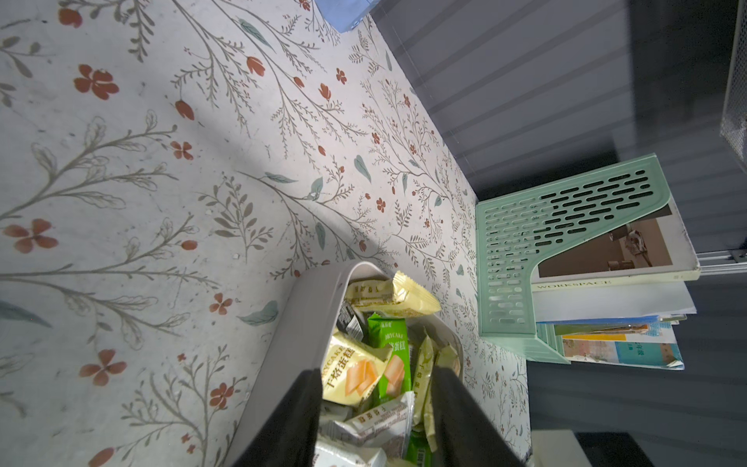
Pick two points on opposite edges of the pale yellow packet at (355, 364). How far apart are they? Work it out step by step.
Real span ≈ 4.4 cm
Edge pixels: (344, 404), (361, 343)
Span in pixels = √((361 − 344)² + (404 − 343)²) = 63 px
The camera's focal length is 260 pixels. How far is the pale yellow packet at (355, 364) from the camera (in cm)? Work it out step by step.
Distance = focal length × real span ÷ span in pixels = 260 × 4.4 ÷ 63 = 18.2 cm
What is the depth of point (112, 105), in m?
0.141
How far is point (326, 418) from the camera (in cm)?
17.8
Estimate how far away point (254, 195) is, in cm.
19.3
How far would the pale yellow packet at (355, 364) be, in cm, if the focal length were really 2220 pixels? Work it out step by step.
Distance = focal length × real span ÷ span in pixels = 2220 × 4.4 ÷ 63 = 155.0 cm
